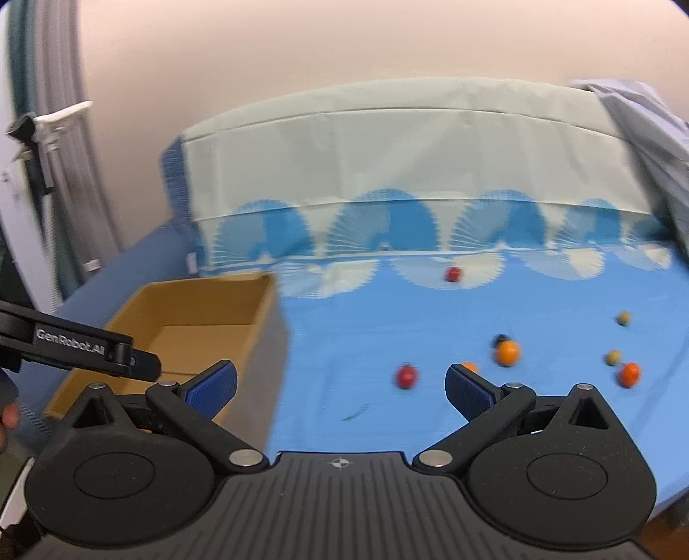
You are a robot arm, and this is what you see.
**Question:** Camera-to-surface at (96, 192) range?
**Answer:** Roughly 34.6 inches.

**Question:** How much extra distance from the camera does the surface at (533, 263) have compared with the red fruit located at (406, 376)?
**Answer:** Roughly 8.5 inches.

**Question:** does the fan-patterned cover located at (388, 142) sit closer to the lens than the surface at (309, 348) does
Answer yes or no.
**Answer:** No.

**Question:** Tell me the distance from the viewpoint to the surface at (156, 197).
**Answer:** Roughly 38.0 inches.

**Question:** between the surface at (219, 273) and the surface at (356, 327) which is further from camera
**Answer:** The surface at (219, 273).

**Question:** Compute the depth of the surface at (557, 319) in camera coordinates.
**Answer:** Roughly 19.7 inches.

